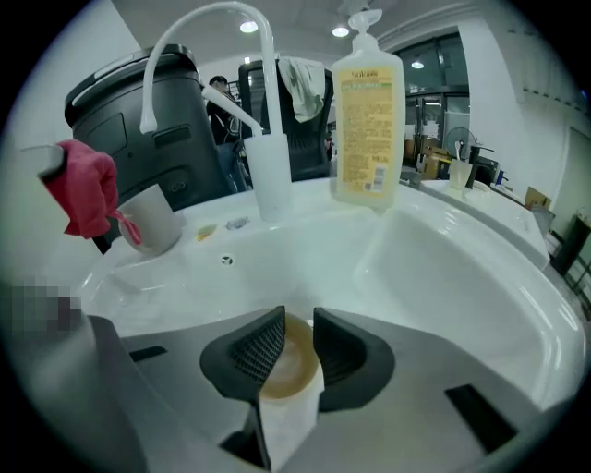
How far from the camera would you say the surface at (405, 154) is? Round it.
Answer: Around 3.41 m
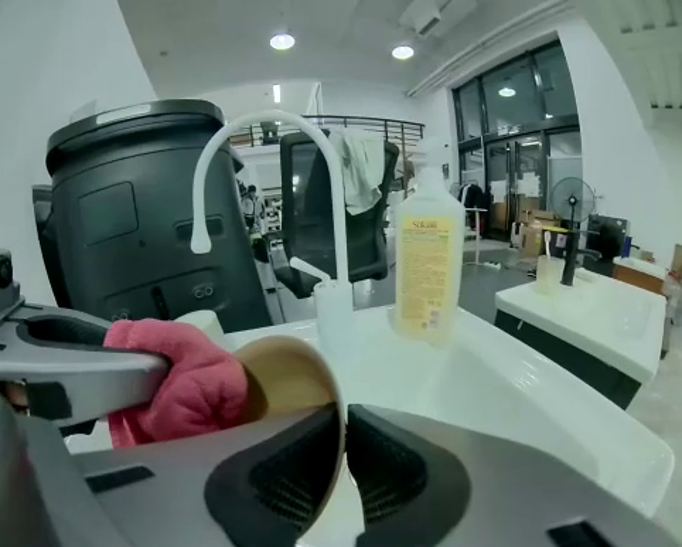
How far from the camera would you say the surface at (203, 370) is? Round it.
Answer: Around 0.11 m
